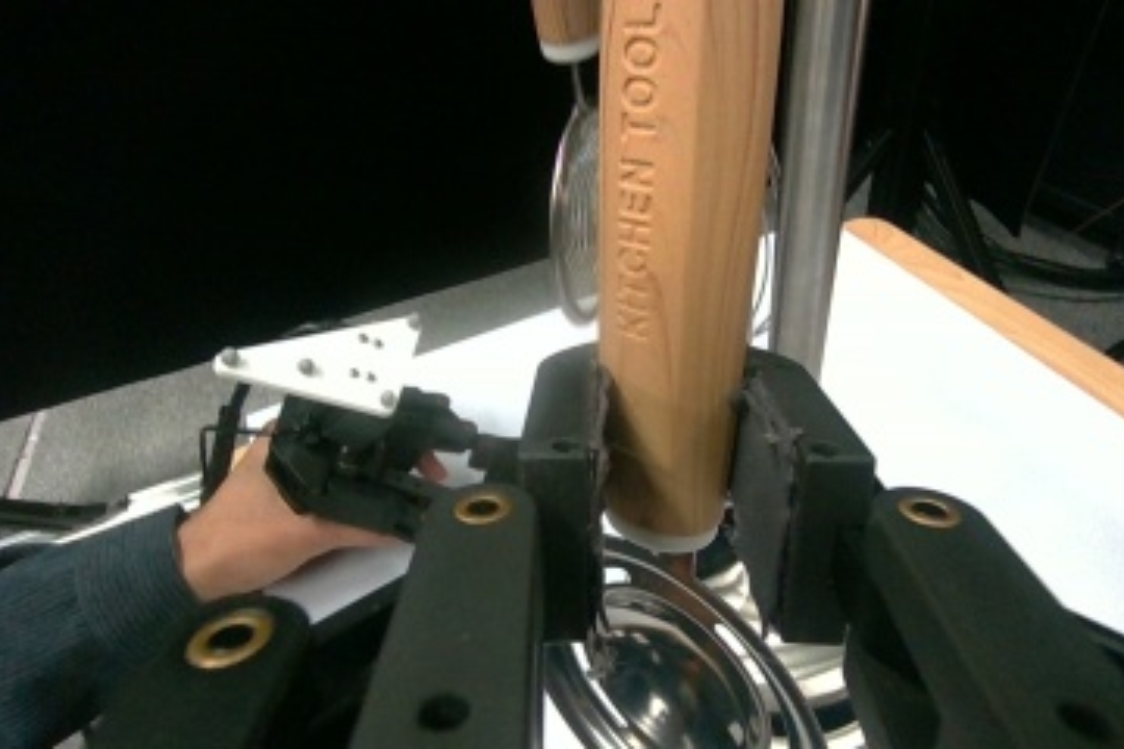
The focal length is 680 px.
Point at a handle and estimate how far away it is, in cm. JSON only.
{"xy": [688, 51], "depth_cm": 7.7}
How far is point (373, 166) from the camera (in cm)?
111.6
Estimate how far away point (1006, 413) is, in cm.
41.5
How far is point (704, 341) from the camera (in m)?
0.090
